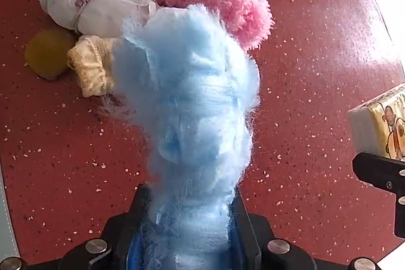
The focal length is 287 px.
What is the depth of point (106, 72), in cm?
20.7
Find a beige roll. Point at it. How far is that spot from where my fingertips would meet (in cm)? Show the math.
Where the fingertips would meet: at (187, 193), depth ≈ 13.1 cm
Beige roll: at (93, 70), depth ≈ 20.1 cm
Ahead = object depth - fingertip depth = 20.1 - 13.1 = 7.0 cm
Right of the fingertips ≈ -7.0 cm
Down from the fingertips ≈ -7.0 cm
Distance = sqrt(ahead^2 + right^2 + down^2) = sqrt(7.0^2 + (-7.0)^2 + (-7.0)^2) = 12.1 cm
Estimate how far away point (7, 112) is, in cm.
22.9
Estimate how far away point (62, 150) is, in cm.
23.5
